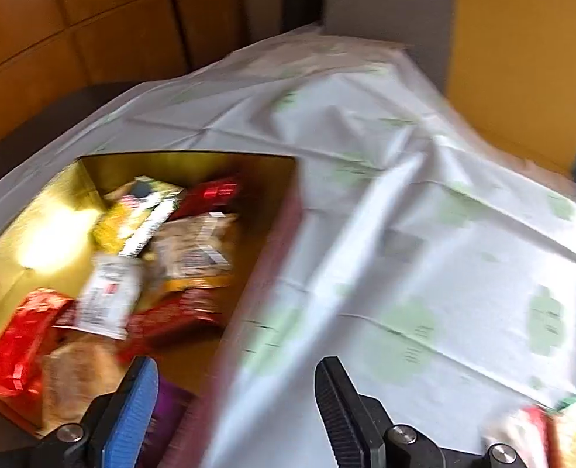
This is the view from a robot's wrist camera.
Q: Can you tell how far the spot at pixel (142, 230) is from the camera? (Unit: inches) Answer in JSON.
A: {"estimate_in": 12.2}
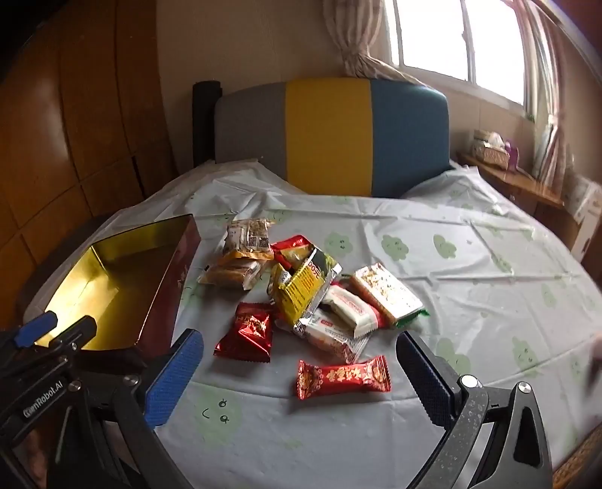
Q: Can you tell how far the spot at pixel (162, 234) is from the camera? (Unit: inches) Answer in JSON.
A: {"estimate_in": 14.8}
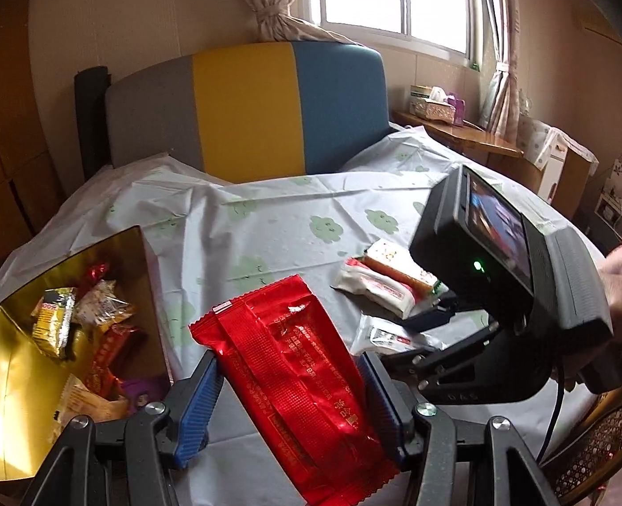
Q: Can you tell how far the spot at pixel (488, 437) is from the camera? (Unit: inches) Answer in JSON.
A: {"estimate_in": 2.1}
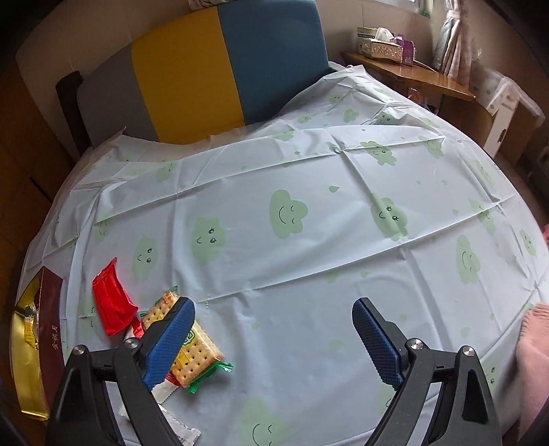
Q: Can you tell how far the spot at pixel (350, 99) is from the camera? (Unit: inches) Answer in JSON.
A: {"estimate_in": 19.1}
